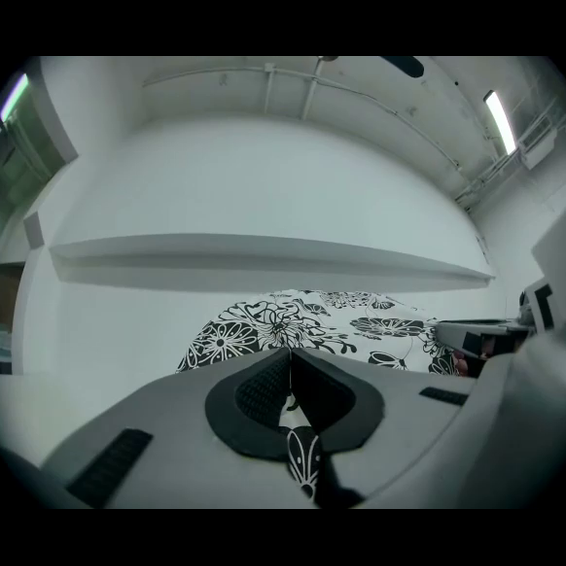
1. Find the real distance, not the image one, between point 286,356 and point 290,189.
0.414 meters
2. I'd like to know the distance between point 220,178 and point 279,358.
0.437 meters
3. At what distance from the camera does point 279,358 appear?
0.090 meters
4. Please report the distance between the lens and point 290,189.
0.367 meters
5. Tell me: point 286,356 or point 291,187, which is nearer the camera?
point 286,356
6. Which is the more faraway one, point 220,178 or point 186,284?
point 186,284
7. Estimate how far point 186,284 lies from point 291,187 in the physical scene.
0.405 meters
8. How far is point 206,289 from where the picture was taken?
0.391 meters
